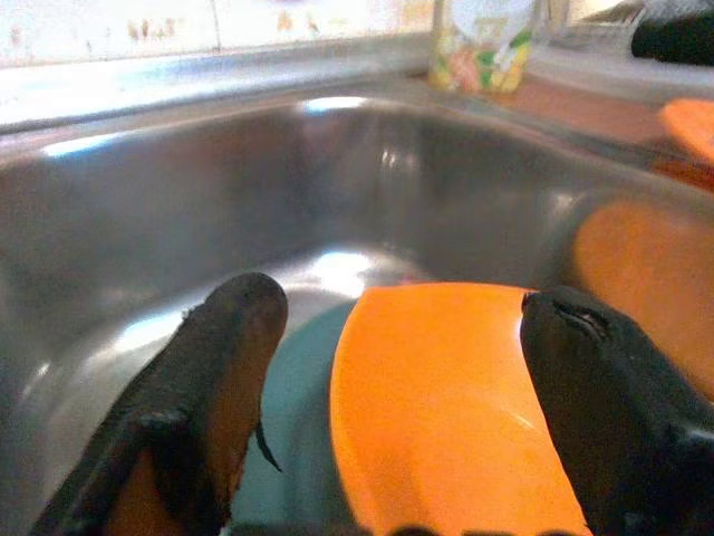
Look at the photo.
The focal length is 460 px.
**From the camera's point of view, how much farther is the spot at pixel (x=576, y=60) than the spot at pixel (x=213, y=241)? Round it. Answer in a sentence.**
The front-to-back separation from the spot at pixel (x=213, y=241) back to the spot at pixel (x=576, y=60) is 0.07 metres.

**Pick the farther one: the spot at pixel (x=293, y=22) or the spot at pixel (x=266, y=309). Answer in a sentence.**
Comparing the spot at pixel (x=266, y=309) and the spot at pixel (x=293, y=22), the more distant object is the spot at pixel (x=293, y=22).

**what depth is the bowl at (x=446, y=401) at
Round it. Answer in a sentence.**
The bowl at (x=446, y=401) has a depth from the camera of 0.25 metres.

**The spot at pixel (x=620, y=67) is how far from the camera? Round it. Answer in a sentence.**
The spot at pixel (x=620, y=67) is at a depth of 0.37 metres.

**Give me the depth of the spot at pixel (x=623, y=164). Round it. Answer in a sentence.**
Along the camera's viewing axis, the spot at pixel (x=623, y=164) is 0.24 metres out.

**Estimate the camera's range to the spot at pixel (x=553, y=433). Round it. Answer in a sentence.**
In camera coordinates, the spot at pixel (x=553, y=433) has a depth of 0.09 metres.

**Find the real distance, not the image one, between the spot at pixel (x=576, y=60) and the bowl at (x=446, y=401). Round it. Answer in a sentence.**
The 3D distance between the spot at pixel (x=576, y=60) and the bowl at (x=446, y=401) comes to 0.33 metres.

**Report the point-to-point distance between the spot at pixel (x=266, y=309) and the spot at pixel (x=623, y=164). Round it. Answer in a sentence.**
The distance from the spot at pixel (x=266, y=309) to the spot at pixel (x=623, y=164) is 0.23 metres.

